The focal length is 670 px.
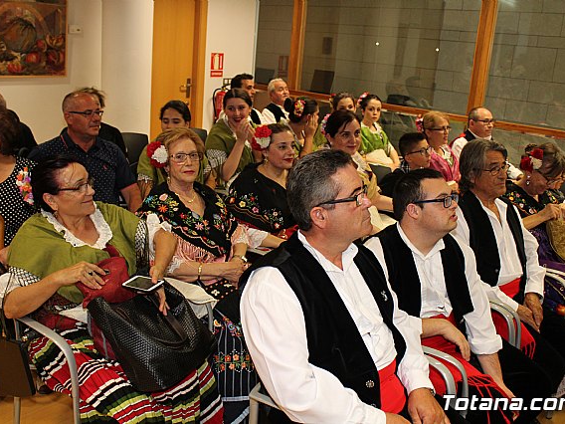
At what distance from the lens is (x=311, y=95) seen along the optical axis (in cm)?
960

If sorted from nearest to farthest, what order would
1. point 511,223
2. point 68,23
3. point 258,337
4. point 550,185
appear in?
point 258,337
point 511,223
point 550,185
point 68,23

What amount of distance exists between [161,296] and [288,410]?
0.78m

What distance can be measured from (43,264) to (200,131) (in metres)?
3.36

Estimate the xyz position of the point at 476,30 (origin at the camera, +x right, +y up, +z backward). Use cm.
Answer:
(232, 217, -802)

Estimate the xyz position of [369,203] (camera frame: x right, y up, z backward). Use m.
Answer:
(0.32, 0.03, -2.44)

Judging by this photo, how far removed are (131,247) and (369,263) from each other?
113cm

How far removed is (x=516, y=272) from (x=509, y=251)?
0.12 meters

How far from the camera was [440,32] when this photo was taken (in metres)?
8.38

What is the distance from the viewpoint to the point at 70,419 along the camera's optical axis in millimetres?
3240

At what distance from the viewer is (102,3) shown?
7.52 metres

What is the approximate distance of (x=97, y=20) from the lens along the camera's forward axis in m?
7.56

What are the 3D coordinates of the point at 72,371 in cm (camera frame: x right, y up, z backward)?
(-77, -58, -243)

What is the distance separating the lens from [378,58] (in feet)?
29.4

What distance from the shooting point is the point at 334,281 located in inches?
94.1

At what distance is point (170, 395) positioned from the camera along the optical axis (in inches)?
99.8

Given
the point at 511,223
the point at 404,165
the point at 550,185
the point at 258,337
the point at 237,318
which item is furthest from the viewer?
the point at 404,165

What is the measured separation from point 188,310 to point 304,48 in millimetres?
7606

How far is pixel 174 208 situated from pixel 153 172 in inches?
35.7

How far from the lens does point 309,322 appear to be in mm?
2232

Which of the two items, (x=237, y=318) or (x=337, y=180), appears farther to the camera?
(x=237, y=318)

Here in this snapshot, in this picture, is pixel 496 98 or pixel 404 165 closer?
pixel 404 165

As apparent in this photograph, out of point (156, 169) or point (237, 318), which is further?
point (156, 169)
